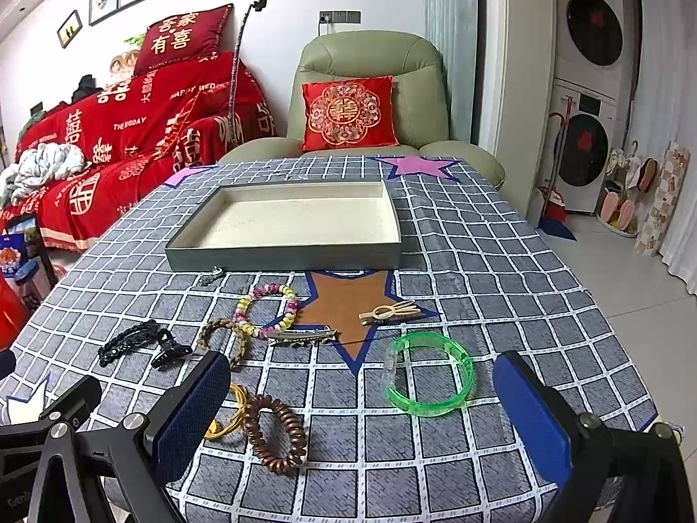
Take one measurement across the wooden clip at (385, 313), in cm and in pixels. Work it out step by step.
Actual size ≈ 5.8 cm
Edge pixels: (359, 318), (419, 307)
Apparent size = √((419 − 359)² + (318 − 307)²) = 61 px
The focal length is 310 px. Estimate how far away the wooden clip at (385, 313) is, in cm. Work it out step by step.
Distance = focal length × actual size ÷ apparent size = 310 × 5.8 ÷ 61 = 29.5 cm
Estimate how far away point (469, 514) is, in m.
0.142
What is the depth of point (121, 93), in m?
1.391
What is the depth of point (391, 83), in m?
1.278
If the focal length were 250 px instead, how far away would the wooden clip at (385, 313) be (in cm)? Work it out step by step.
Distance = focal length × actual size ÷ apparent size = 250 × 5.8 ÷ 61 = 23.8 cm
